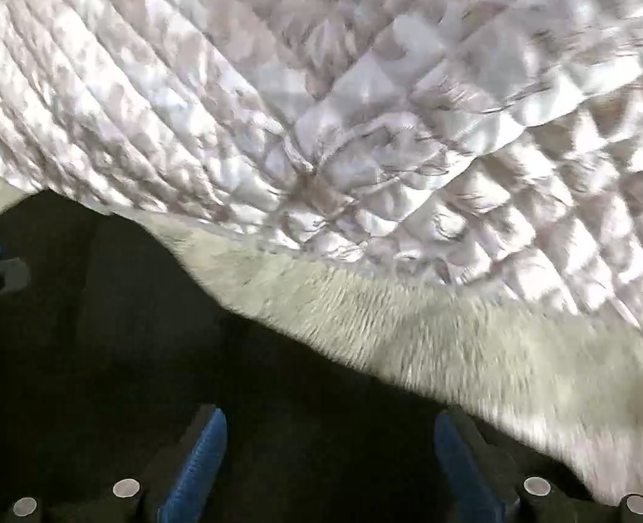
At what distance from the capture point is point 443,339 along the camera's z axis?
0.555 ft

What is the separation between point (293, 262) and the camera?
0.711 ft

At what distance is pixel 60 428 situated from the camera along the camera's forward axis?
12.8 centimetres

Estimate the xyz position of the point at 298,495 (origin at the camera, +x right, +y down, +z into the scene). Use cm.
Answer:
(-0.9, 8.2, 11.4)

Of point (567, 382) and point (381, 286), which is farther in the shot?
point (381, 286)

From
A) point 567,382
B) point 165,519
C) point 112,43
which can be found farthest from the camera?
point 112,43

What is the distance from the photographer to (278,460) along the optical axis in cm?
12.6

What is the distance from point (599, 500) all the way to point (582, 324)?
0.09 m

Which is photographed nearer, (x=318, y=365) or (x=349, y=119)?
(x=318, y=365)

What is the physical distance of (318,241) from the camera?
242 mm

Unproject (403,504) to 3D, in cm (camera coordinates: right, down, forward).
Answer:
(2.9, 8.4, 10.9)

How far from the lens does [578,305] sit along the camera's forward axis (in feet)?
0.59

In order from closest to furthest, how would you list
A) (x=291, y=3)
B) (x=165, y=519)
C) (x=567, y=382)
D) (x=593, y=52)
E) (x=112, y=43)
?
1. (x=165, y=519)
2. (x=593, y=52)
3. (x=567, y=382)
4. (x=291, y=3)
5. (x=112, y=43)

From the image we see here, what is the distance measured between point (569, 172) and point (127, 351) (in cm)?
24.5

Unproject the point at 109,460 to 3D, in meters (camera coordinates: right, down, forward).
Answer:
(-0.089, 0.078, 0.121)

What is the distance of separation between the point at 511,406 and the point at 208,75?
0.25 meters

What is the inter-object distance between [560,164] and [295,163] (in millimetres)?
151

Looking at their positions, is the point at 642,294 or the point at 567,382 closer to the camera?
the point at 567,382

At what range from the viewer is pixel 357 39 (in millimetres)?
168

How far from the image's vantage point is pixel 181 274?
7.87 inches

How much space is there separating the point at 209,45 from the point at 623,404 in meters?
0.31

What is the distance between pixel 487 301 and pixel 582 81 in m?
0.12

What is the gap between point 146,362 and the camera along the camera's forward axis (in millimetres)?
157
